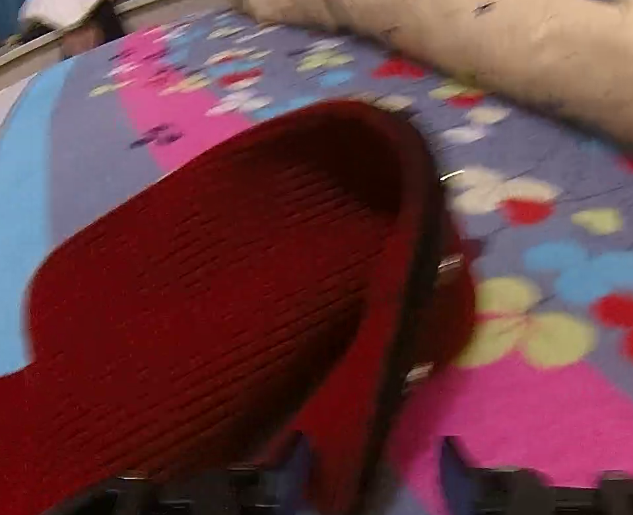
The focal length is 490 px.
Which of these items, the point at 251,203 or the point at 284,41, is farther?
the point at 284,41

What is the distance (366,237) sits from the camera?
0.20 meters

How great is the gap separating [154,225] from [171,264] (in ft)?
0.07

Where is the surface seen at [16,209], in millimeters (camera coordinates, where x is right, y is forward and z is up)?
(-315, 450, 61)

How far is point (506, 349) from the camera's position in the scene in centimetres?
22.5

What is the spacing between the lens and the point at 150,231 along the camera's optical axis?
0.20 m

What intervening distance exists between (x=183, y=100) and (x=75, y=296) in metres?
0.48

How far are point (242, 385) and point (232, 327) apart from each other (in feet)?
0.07

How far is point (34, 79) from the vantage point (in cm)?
103.9

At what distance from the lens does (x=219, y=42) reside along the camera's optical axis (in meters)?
0.87

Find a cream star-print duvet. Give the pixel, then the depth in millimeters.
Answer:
(611, 37), 341 millimeters

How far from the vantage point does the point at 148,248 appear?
199 millimetres

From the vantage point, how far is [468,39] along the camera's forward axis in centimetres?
48.1

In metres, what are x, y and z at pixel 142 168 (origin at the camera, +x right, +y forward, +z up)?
(-0.170, 0.458, 0.090)

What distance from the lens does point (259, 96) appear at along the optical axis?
57.2cm

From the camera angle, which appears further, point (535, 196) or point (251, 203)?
point (535, 196)
